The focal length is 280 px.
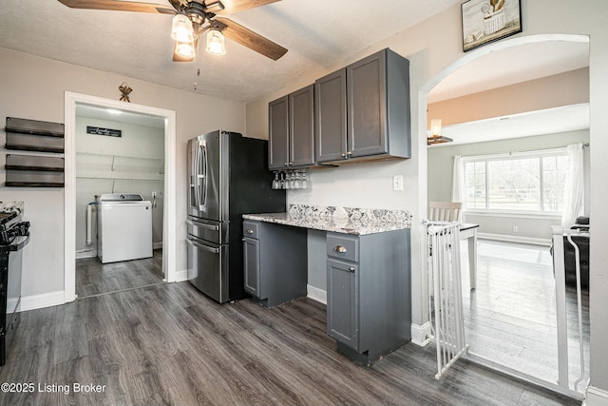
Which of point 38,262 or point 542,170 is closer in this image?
point 38,262

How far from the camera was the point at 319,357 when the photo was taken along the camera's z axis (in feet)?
6.62

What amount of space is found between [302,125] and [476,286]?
2842 millimetres

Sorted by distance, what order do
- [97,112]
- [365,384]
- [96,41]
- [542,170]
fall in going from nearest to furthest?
[365,384]
[96,41]
[97,112]
[542,170]

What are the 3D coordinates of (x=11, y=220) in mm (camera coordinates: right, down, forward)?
(-2247, 132, 2182)

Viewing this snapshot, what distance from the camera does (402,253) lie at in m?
2.21

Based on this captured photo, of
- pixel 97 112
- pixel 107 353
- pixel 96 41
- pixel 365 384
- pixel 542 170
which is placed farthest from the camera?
pixel 542 170

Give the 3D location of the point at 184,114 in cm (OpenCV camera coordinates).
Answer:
(-160, -118, 379)

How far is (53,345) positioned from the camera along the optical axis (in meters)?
2.16

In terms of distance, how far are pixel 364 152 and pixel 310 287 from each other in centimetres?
176

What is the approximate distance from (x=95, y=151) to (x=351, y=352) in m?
5.53

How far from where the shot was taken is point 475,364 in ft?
6.34

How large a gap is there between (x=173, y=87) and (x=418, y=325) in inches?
152

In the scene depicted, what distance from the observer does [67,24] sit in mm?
2309

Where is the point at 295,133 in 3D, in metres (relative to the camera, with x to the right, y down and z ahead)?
(-0.08, -0.69, 2.82)

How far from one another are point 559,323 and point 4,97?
4.76m

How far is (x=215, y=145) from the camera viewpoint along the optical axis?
3016mm

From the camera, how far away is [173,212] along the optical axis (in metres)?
3.68

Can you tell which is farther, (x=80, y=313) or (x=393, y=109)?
(x=80, y=313)

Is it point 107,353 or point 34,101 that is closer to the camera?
point 107,353

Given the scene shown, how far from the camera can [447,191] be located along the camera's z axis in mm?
7605

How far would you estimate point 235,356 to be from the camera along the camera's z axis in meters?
2.04

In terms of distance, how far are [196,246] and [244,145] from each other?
4.38ft
